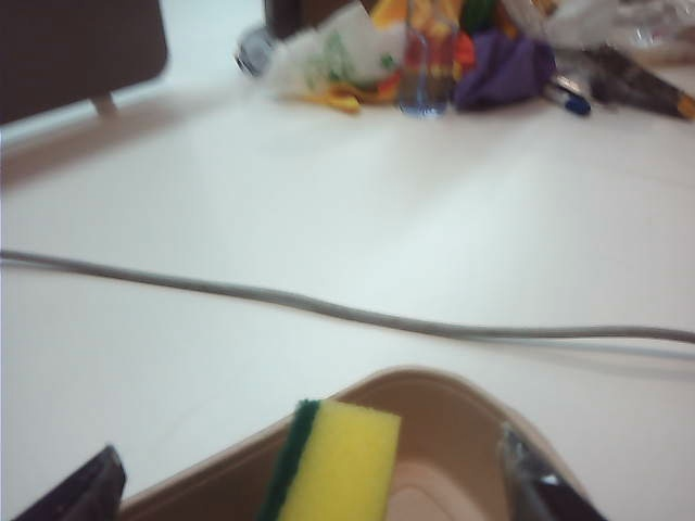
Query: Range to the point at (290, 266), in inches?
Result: Looks like 14.6 inches.
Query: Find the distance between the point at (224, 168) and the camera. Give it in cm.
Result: 50.0 centimeters from the camera.
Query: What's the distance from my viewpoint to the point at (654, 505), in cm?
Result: I'd say 22.8 centimeters.
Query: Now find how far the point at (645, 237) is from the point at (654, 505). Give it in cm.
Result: 24.4 centimeters or so.
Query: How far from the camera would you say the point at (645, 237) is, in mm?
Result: Roughly 407 millimeters from the viewpoint.
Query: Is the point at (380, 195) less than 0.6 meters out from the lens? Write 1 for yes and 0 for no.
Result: 1
